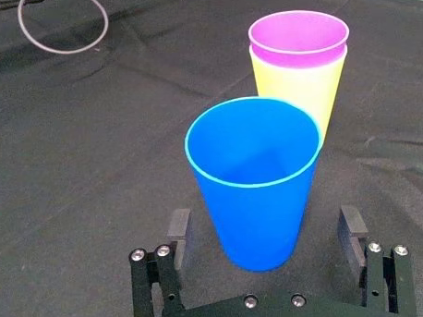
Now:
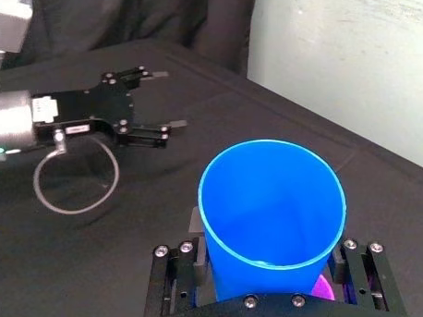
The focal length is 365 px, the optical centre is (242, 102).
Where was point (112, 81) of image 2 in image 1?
out of view
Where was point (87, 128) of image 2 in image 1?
out of view
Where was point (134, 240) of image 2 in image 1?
[135, 80]
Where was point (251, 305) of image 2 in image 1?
on the gripper
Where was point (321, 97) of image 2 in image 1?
out of view
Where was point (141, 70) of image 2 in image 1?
out of view
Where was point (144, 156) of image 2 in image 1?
[134, 27]
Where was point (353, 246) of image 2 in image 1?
on the gripper
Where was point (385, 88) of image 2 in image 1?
out of view
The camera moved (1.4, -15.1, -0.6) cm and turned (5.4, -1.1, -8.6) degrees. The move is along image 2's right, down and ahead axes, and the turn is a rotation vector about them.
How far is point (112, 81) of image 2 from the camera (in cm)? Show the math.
In image 1: out of view, so can't triangulate
Estimated depth ≈ 40.8 cm
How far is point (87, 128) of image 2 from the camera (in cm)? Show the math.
In image 1: out of view, so can't triangulate
Estimated depth ≈ 37.2 cm
